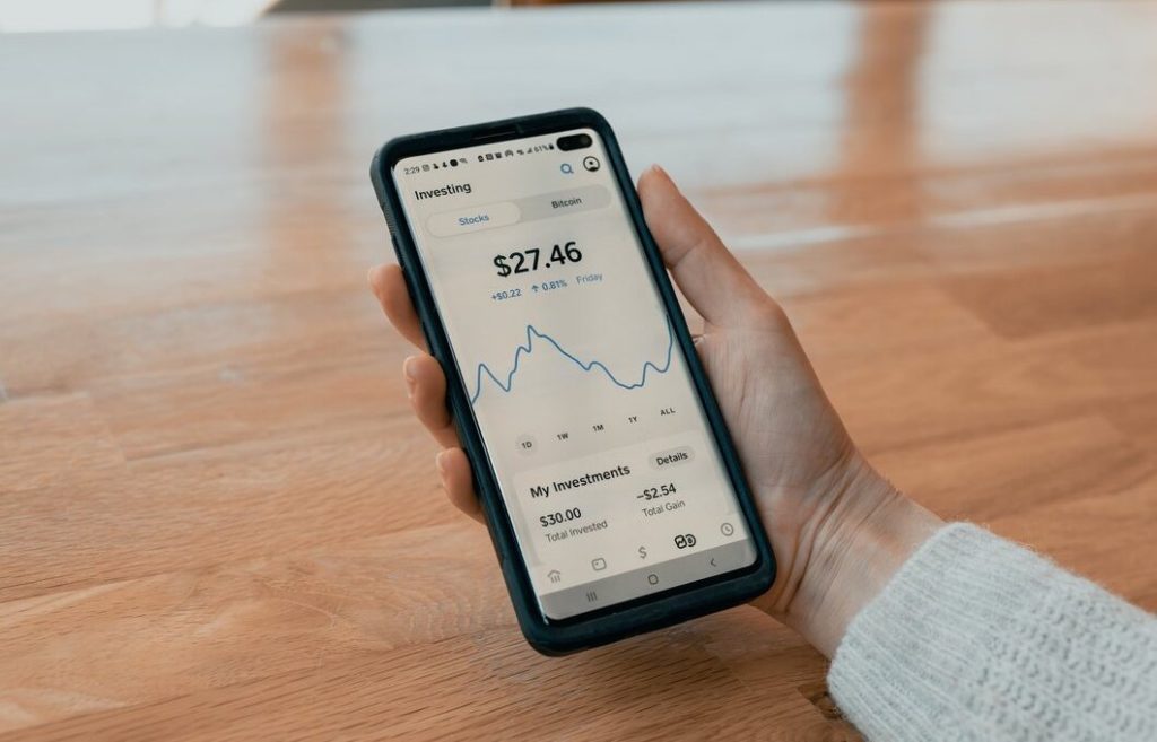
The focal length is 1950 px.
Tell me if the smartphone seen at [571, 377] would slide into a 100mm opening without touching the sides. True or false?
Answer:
True
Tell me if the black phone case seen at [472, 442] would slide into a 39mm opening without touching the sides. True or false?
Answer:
False
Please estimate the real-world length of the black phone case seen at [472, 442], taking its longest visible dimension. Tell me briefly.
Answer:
Around 149mm, longest side.
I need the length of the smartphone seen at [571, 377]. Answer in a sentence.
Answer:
I'd guess 153mm.
